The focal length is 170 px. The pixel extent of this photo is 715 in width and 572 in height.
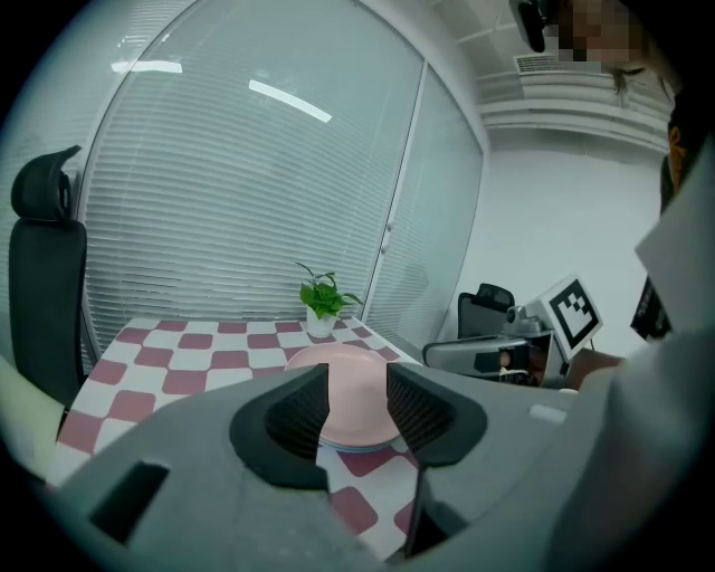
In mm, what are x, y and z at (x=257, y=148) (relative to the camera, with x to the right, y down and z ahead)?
(-297, -401, 375)

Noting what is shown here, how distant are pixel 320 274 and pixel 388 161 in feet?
1.930

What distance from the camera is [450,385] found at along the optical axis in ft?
0.217

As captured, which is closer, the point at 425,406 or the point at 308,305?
the point at 425,406

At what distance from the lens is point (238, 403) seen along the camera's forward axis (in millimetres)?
52

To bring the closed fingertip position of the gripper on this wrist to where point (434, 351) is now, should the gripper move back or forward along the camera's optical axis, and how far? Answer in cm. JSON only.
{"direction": "forward", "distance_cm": 5.1}

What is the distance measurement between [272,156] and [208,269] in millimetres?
390

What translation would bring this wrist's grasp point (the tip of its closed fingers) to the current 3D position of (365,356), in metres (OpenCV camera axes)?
(0.012, 0.130, 0.286)

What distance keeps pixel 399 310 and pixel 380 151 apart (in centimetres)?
84.6

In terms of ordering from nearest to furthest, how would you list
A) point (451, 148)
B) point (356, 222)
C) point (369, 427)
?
point (369, 427) → point (356, 222) → point (451, 148)

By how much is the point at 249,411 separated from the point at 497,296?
5.044 ft

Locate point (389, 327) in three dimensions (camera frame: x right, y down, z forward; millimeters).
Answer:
(191, 274, 995)

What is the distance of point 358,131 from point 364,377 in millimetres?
835

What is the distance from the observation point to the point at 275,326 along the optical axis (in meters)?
0.507

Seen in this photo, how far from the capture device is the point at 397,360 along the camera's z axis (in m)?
0.484

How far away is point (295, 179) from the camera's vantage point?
477mm

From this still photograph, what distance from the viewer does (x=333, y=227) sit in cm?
61.3

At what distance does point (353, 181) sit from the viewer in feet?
1.965

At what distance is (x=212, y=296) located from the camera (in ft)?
1.398

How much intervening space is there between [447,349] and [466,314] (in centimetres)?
126.0

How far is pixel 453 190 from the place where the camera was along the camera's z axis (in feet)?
3.394

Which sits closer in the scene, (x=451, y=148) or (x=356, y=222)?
(x=356, y=222)

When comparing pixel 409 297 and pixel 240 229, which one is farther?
pixel 409 297

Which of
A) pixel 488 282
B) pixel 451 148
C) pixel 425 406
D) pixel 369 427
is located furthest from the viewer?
pixel 488 282

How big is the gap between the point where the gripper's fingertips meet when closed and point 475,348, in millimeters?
108

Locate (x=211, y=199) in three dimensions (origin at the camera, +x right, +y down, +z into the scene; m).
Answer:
(-0.409, -0.234, 0.354)

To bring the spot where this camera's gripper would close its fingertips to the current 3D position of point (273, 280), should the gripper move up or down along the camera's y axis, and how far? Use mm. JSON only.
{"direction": "up", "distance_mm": 60}
